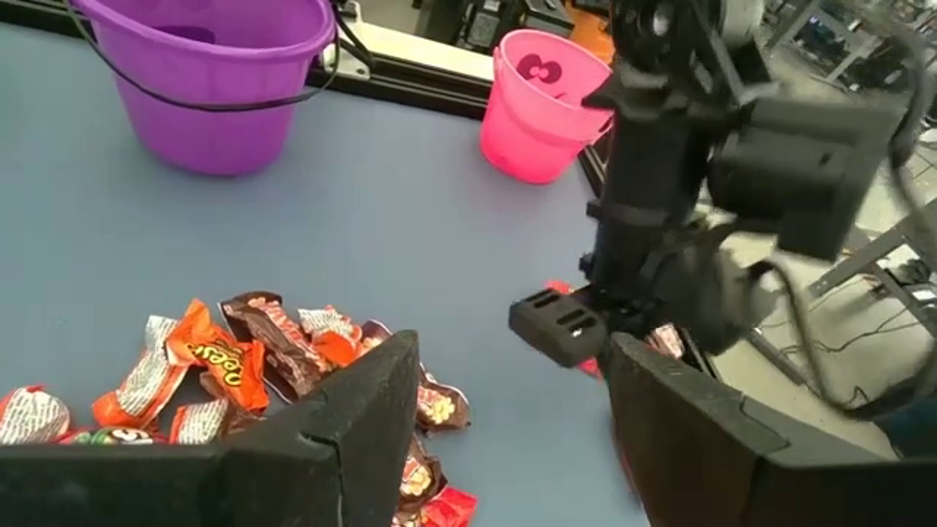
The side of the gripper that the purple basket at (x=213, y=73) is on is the left.
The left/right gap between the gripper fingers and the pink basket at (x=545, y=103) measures two inches right.
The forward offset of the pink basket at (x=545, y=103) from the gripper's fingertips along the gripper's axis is fifteen inches.
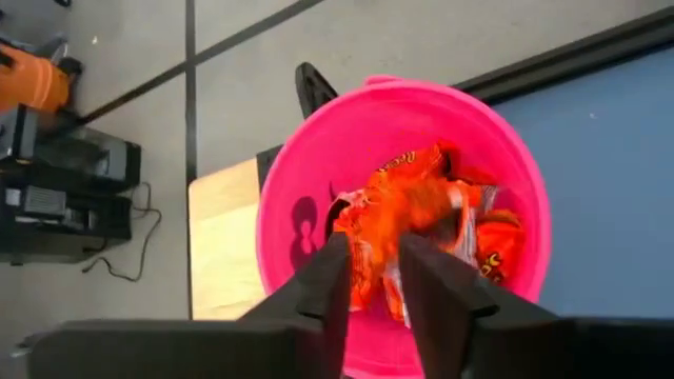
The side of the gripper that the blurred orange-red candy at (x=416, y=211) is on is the right.
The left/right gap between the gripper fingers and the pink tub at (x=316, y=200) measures one inch left.
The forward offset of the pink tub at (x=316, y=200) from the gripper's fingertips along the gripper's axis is five inches.
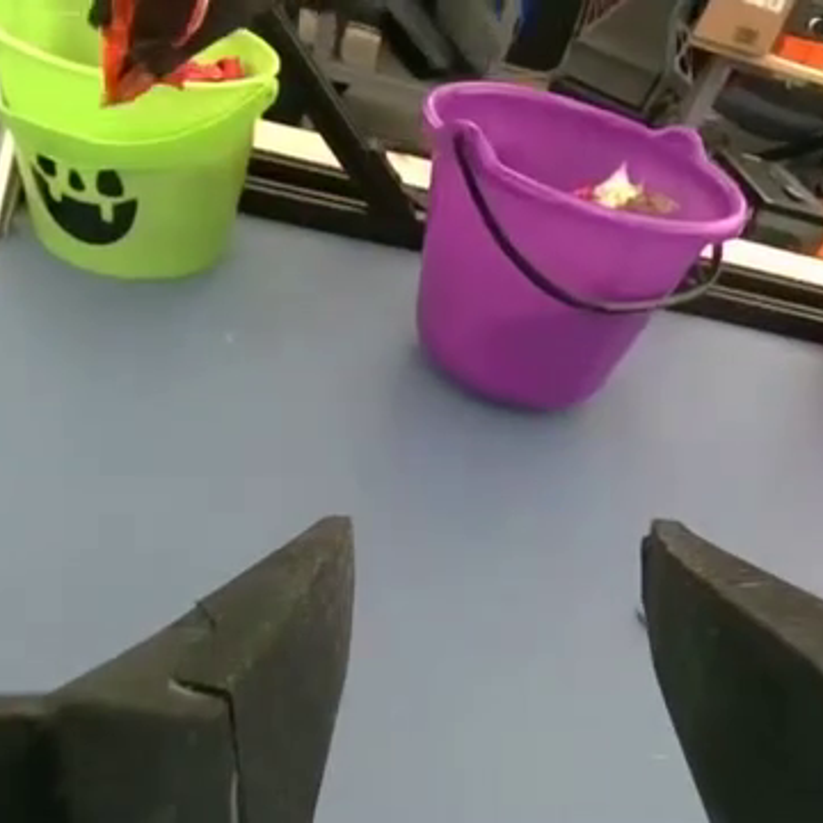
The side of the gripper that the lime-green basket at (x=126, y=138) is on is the left.
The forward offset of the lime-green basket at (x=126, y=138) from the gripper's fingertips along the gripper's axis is eleven inches.
